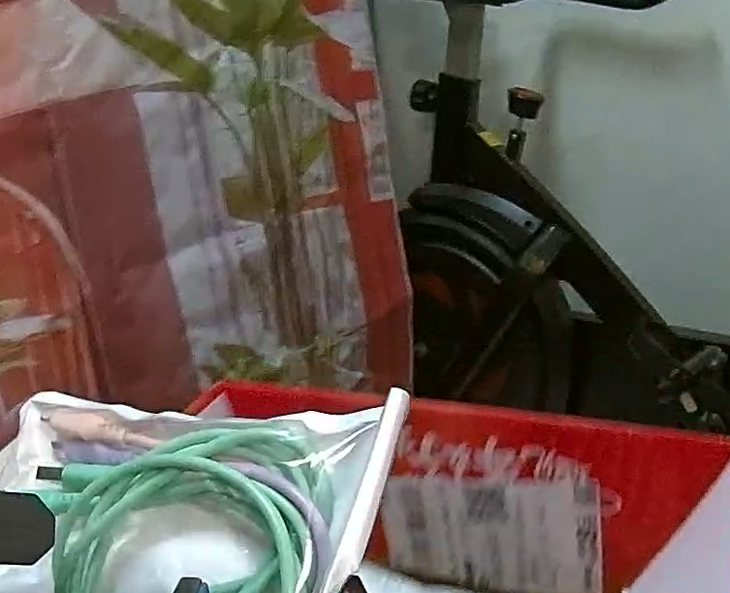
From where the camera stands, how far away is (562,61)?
1239mm

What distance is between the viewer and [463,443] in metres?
0.38

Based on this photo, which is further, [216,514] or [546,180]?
[546,180]

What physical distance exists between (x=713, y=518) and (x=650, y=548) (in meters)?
0.06

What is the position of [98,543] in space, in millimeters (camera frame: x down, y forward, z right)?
(59, 159, -64)

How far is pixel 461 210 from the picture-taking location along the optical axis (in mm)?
1127

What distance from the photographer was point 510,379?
117.6cm

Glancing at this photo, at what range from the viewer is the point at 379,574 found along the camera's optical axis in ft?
1.38

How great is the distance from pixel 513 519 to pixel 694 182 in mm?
965

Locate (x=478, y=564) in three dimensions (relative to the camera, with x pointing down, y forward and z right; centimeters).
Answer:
(15.2, 39.5, 6.8)

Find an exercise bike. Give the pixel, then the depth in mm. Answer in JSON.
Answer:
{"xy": [571, 248], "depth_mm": 1048}

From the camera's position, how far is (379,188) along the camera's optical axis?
41.62 inches

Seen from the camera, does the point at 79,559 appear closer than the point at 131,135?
Yes

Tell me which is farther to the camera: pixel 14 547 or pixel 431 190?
pixel 431 190

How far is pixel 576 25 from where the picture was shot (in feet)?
3.93

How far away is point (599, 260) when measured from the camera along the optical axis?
102.4 cm

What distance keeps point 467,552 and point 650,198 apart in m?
0.98

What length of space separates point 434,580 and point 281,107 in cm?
66.3
